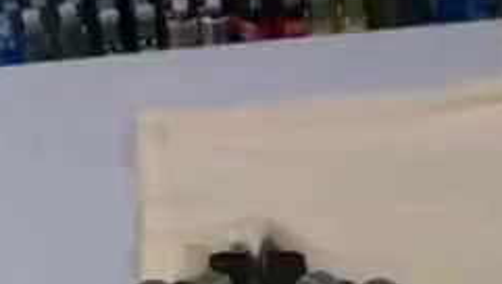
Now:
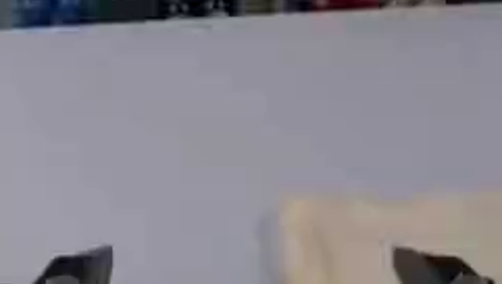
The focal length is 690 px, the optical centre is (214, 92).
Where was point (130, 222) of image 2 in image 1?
[43, 244]
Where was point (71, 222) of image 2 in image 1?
out of view
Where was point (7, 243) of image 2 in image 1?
out of view
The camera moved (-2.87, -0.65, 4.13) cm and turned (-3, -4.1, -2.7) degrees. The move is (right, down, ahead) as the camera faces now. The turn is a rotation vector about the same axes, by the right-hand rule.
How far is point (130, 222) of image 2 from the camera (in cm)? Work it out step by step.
In image 1: (43, 244)
Lens distortion: small
Without the rotation = (43, 244) rotated by (3, 4.1, 2.7) degrees = (90, 198)
Parallax in x = 90 − 130 = -40 px
Pixels from centre = 90 − 214 = -124 px
Depth = (focal length × move right − pixels from centre × move ahead) / parallax = (690 × (-2.87) − (-124) × 4.13) / (-40) = (-1980.3 − (-512.12)) / (-40) = -1468.18 / (-40) = 36.7 cm
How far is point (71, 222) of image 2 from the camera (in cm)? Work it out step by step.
In image 1: out of view, so can't triangulate
Depth by eye ≈ 36.7 cm
